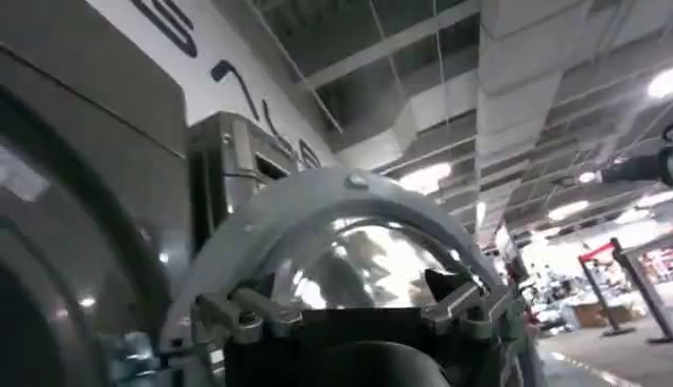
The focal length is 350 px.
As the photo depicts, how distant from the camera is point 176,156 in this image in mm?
457

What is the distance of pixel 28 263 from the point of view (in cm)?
26.0

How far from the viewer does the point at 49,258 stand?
272 mm

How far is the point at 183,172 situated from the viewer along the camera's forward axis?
1.514 ft

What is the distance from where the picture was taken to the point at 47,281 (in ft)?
0.88

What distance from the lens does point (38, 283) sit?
0.858 ft

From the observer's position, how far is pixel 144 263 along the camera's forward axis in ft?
1.12
